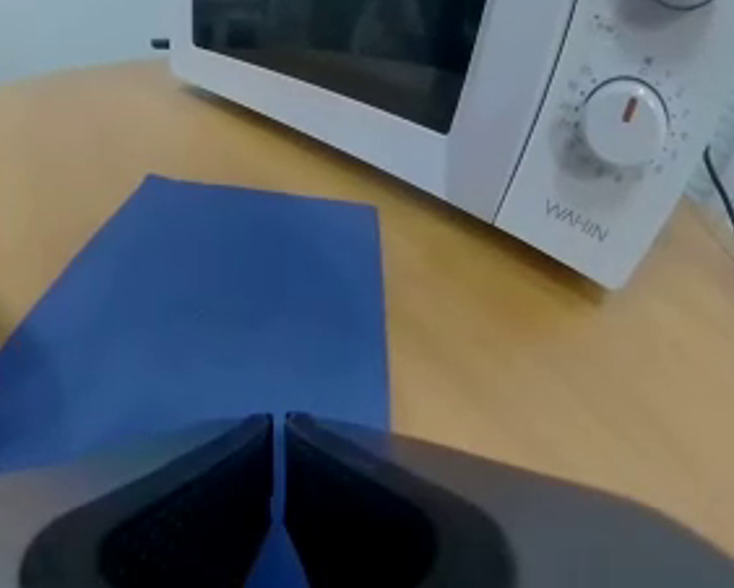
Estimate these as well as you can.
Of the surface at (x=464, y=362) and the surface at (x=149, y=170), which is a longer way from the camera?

the surface at (x=149, y=170)

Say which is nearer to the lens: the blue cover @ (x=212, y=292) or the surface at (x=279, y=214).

the blue cover @ (x=212, y=292)

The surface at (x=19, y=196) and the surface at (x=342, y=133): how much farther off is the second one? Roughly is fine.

~80 mm

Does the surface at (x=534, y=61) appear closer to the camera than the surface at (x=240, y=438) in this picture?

nope

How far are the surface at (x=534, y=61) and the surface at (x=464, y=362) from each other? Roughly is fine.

~144 mm

